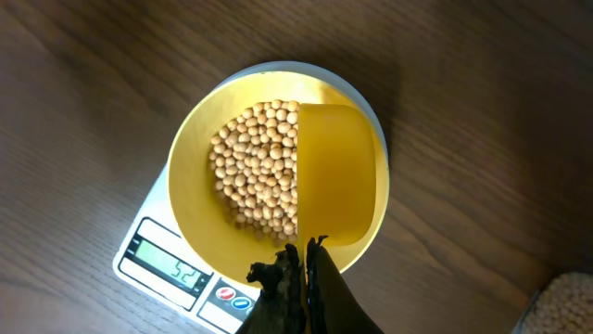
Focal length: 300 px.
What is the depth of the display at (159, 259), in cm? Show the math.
Actual size ≈ 5.2 cm
Edges: (139, 247), (196, 281)
Apparent size = √((196 − 139)² + (281 − 247)²) = 66 px
Depth = focal length × actual size / apparent size = 300 × 5.2 / 66 = 23.6 cm
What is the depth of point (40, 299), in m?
0.26
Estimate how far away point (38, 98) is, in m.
0.23
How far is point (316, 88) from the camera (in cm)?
16.2
